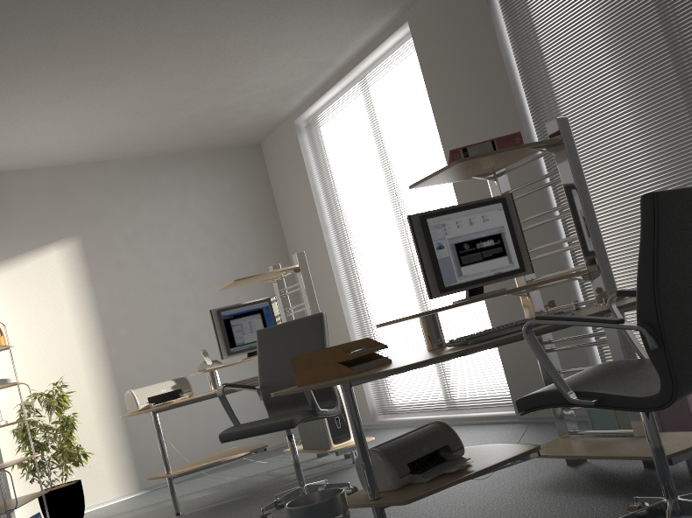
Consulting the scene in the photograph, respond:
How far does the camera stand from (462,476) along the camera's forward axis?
278 cm

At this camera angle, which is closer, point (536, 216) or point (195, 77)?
point (536, 216)

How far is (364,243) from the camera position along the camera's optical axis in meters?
6.77

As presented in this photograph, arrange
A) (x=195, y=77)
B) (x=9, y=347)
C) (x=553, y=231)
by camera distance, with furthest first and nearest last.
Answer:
(x=195, y=77) > (x=9, y=347) > (x=553, y=231)

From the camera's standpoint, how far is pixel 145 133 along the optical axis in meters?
6.73

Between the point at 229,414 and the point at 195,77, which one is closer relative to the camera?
the point at 229,414

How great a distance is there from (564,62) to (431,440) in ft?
8.32

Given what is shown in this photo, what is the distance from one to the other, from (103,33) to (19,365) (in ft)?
10.3

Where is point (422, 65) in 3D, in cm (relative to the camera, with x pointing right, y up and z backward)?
(54, 137, -550)

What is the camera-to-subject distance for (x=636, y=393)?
2.25 m

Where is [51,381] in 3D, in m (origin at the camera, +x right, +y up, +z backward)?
(-2.49, -1.03, -6.59)

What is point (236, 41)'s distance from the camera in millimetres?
5307

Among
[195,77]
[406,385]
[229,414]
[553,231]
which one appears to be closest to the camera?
[229,414]

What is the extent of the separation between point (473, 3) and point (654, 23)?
1333 mm

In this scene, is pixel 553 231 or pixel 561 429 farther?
pixel 553 231

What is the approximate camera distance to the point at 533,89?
473 cm

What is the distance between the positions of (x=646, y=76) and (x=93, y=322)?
495 centimetres

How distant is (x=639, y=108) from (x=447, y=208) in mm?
1441

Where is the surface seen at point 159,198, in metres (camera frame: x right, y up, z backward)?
(-1.75, 0.57, -7.37)

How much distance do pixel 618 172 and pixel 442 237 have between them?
4.90ft

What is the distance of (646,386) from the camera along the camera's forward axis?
2.31 meters

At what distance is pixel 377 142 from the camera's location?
6322 mm

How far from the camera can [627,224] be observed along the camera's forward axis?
14.1 feet
